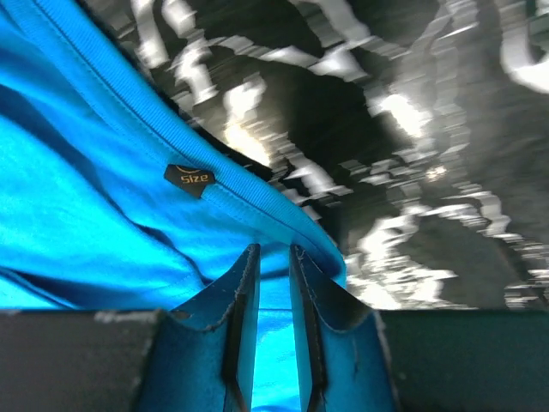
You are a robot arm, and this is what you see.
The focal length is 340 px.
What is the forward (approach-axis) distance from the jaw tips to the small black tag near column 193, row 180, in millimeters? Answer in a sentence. The remaining forward travel before the fingers are even with the small black tag near column 193, row 180 is 8mm.
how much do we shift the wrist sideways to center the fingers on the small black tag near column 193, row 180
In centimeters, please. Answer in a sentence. The lateral shift required before the jaws line up with the small black tag near column 193, row 180 is 3.0cm left.
